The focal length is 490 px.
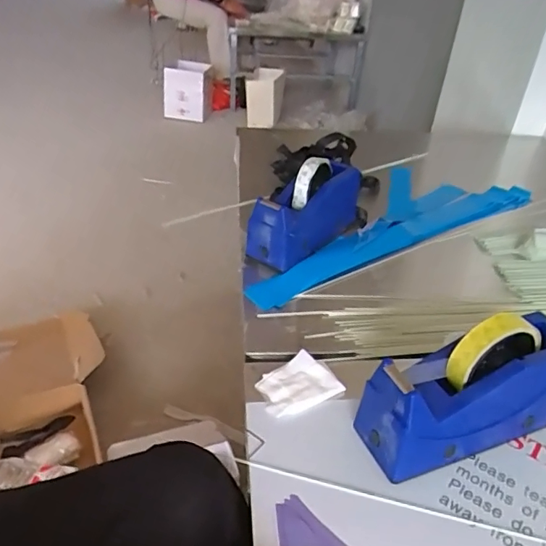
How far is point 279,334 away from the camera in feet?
1.914

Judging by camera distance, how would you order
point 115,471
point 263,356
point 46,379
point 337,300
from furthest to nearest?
point 46,379
point 337,300
point 263,356
point 115,471

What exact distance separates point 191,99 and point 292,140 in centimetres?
167.0

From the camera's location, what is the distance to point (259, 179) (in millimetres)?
1367

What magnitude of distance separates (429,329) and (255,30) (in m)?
2.416

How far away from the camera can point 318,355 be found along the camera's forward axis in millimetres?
547

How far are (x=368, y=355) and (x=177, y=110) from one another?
226.4cm

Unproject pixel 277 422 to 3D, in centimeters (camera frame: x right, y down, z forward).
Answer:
(0.5, 14.6, 47.9)

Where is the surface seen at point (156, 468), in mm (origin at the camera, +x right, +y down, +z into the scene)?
(-94, 158, 398)

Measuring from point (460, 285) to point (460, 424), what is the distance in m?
0.299

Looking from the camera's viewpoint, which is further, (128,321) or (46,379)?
(128,321)

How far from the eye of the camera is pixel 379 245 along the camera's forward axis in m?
0.751

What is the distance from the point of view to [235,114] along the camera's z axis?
2.660m

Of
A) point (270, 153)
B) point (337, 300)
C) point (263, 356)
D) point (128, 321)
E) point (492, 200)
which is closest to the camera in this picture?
point (263, 356)

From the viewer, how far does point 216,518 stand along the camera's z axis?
1.258 feet

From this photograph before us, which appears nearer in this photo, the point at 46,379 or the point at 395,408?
the point at 395,408

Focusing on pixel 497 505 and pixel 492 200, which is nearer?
pixel 497 505

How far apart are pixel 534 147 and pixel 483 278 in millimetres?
693

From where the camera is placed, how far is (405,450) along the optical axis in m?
0.405

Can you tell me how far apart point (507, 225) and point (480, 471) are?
498 mm

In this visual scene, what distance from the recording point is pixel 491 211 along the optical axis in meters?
0.866

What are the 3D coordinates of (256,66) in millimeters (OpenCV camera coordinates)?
(-91, -1151, 2742)

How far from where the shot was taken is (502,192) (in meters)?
0.891
